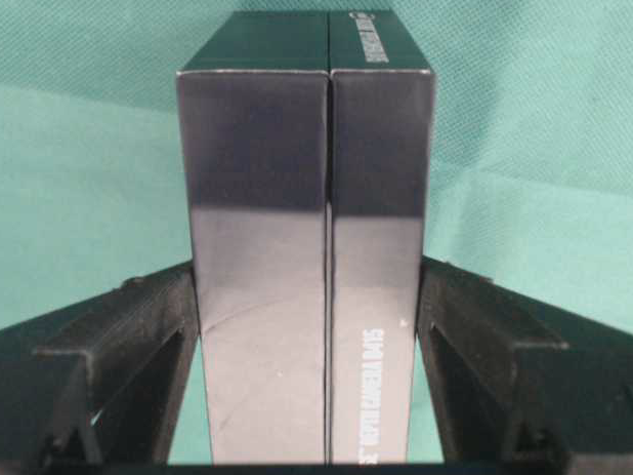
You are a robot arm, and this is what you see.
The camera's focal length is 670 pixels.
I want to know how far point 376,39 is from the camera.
approx. 170 mm
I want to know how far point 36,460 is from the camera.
approx. 82 mm
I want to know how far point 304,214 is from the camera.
approx. 149 mm
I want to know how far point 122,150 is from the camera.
approx. 243 mm
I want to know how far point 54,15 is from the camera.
approx. 223 mm
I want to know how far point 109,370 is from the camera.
approx. 104 mm
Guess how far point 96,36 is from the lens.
approx. 225 mm
